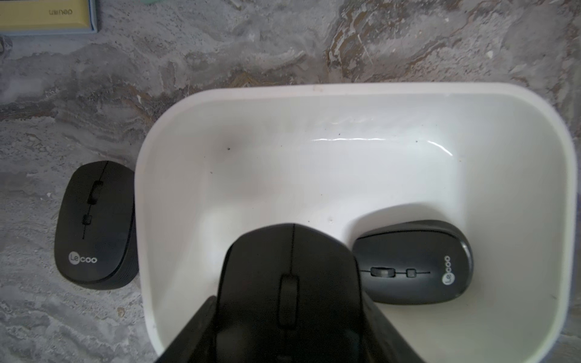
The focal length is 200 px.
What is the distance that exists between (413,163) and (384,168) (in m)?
0.025

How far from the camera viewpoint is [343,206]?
17.4cm

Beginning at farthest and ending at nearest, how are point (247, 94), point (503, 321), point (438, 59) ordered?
point (438, 59)
point (503, 321)
point (247, 94)

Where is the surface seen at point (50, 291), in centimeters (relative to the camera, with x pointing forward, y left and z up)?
(17.8, 20.7, -8.6)

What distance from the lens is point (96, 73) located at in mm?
166

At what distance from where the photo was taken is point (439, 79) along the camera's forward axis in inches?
6.67

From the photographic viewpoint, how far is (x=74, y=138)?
6.68 inches

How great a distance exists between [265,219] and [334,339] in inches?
4.48

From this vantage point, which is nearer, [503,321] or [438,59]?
[503,321]

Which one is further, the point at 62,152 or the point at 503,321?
the point at 62,152

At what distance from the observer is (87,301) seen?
17.9 cm

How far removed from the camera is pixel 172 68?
167 mm

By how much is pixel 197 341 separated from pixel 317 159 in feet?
0.457

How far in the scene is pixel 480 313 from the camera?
0.142 m

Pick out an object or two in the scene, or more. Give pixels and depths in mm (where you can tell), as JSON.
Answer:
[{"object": "table", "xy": [409, 37], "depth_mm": 166}, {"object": "storage box", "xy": [315, 89]}, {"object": "held mouse", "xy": [289, 270], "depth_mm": 75}]

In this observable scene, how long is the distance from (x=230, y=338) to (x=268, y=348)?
0.042 feet

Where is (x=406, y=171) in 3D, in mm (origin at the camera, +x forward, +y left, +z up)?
(174, -104, 11)

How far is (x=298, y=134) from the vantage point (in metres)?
0.163
